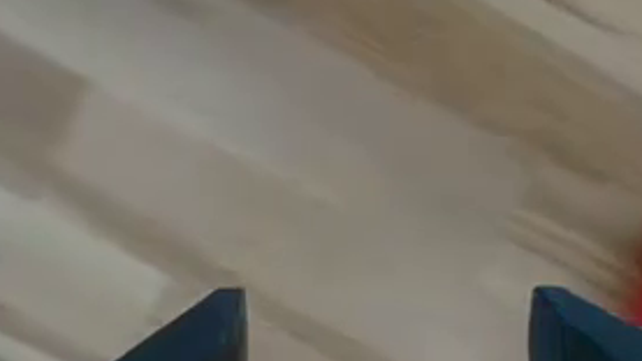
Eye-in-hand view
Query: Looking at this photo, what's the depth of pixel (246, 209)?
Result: ~24.5 cm
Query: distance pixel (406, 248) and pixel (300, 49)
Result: ~7.3 cm
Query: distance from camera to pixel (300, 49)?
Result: ~23.9 cm
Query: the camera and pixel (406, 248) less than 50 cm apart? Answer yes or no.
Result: yes
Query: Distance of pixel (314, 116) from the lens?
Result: ~24.1 cm
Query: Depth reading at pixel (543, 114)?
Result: ~24.0 cm
